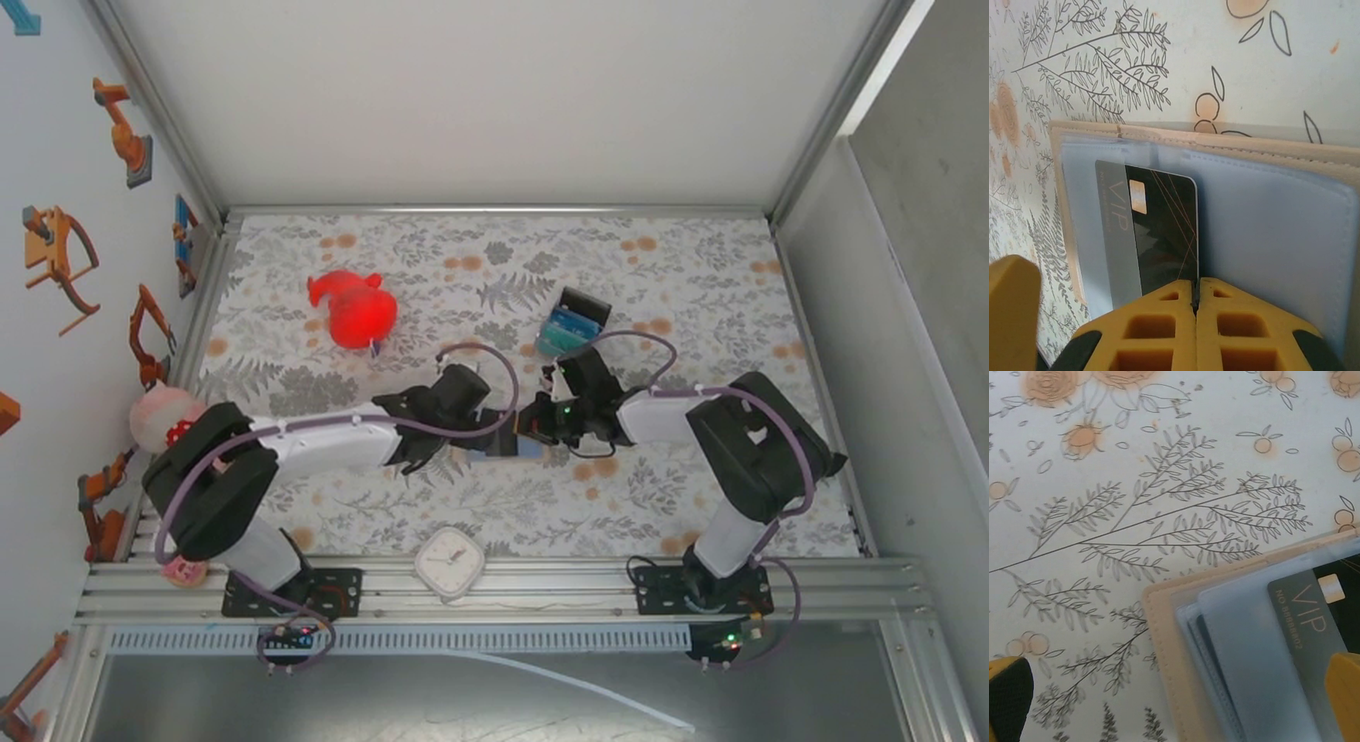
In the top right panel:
displacement to the dark credit card at (1163, 224), fingertip origin, gripper axes
Answer in cm.
Answer:
left: 1 / up: 2 / forward: 1
